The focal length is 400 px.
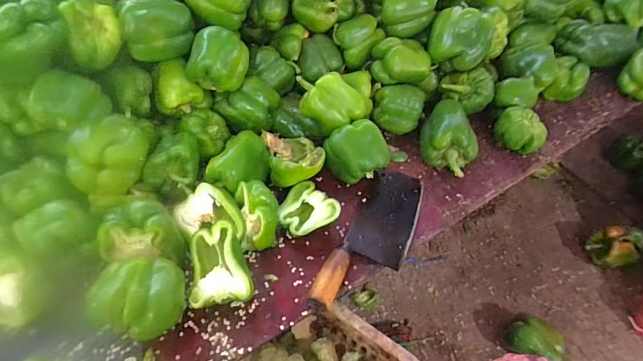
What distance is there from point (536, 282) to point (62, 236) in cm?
92.3

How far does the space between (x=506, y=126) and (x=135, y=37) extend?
2.087 feet

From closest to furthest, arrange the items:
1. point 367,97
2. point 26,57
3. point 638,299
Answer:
point 26,57 → point 367,97 → point 638,299

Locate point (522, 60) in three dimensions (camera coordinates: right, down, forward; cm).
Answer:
(40.2, -24.1, 80.6)

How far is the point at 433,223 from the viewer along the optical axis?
2.078ft

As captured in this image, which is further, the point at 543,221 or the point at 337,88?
the point at 543,221

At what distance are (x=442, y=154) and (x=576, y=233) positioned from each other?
0.583 metres

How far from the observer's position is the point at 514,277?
93.3 centimetres

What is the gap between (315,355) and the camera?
57.5cm

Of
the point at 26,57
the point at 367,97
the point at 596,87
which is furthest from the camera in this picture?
the point at 596,87

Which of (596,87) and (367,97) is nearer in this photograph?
(367,97)

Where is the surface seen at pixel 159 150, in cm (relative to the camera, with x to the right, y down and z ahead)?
(-23.4, -4.4, 58.2)

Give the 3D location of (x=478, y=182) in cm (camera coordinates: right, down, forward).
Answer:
(26.4, 0.3, 67.7)

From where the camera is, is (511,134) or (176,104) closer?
(176,104)

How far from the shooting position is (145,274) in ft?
1.530

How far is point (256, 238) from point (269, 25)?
0.401 meters

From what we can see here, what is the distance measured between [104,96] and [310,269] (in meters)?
0.383

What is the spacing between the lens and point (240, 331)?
0.504 metres

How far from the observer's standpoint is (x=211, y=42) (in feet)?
1.939

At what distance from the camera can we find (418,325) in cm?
83.0

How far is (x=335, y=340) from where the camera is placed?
23.13 inches

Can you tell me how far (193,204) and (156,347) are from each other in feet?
0.619

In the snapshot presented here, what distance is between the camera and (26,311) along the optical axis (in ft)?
1.611
